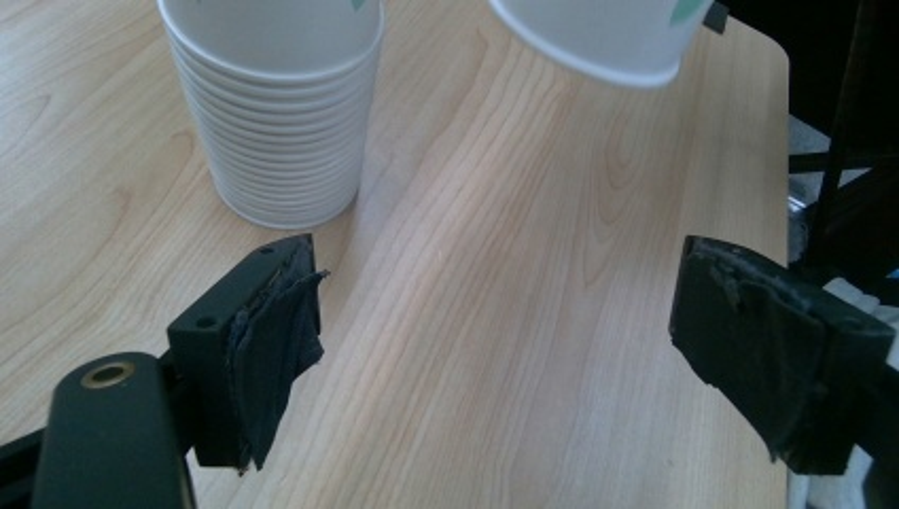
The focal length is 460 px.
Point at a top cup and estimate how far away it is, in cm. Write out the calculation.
Location: (278, 41)
Endpoints: (181, 41), (374, 41)
Size in pixels = 374 - 181 = 193 px
True size ≈ 5.9 cm
Distance = focal length × true size / size in pixels = 460 × 5.9 / 193 = 14.1 cm
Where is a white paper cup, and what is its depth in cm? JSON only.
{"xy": [620, 39], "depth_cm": 12.5}
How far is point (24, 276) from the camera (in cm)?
18.4
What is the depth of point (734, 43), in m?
0.413
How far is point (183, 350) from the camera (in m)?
0.060
